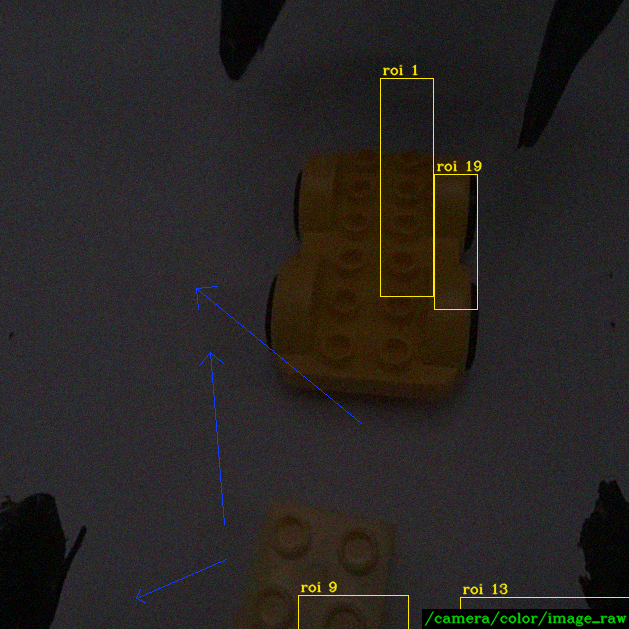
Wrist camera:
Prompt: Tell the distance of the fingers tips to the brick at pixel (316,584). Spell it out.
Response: Four centimetres.

